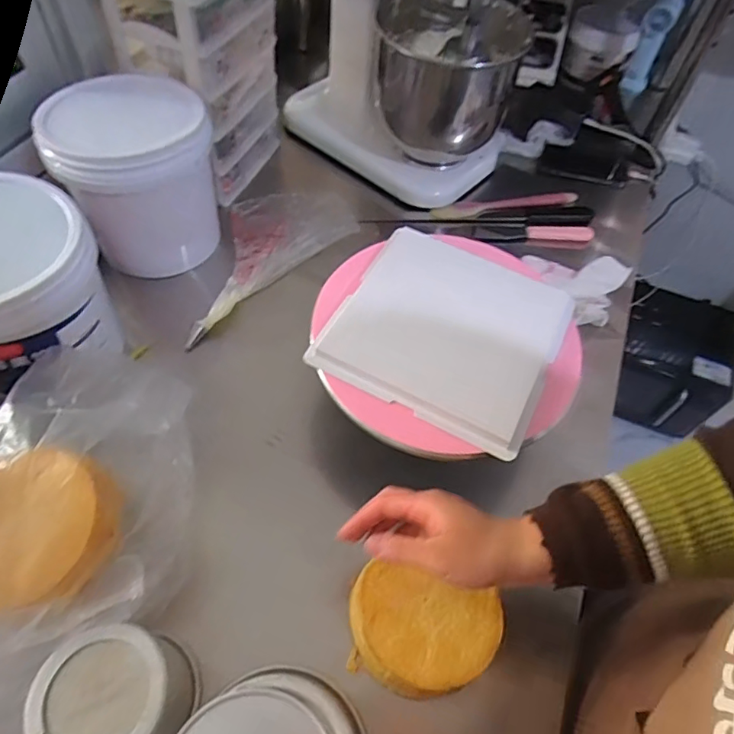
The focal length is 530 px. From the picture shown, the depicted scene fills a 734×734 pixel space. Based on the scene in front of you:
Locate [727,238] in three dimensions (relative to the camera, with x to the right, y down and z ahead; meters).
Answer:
(0.870, -0.310, 1.274)

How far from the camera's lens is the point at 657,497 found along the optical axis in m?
0.380

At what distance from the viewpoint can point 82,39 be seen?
2.285ft

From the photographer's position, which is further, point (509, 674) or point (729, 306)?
point (729, 306)

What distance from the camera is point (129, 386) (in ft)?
1.714

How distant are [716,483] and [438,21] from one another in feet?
2.507

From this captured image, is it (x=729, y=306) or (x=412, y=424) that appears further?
(x=729, y=306)

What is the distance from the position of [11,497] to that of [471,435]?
401mm

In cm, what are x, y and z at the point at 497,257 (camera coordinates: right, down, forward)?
(15.8, -13.2, 63.6)

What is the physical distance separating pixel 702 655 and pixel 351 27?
0.931 m

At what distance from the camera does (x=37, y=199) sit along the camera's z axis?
0.556 meters

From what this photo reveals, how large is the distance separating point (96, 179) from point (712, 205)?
1247mm

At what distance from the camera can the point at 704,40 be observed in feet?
2.729

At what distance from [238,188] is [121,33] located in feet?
0.828

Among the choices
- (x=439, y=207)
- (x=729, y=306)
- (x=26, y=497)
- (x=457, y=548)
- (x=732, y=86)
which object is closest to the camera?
(x=457, y=548)

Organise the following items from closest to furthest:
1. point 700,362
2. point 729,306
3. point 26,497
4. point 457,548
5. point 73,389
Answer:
1. point 457,548
2. point 26,497
3. point 73,389
4. point 700,362
5. point 729,306

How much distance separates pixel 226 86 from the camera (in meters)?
0.747

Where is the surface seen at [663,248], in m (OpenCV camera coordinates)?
(0.714, -0.286, 1.270)

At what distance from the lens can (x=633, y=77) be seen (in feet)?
3.608

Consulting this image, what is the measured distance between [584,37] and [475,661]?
43.48 inches

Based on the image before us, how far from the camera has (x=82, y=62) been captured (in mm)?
717

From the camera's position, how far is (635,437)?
1464 millimetres
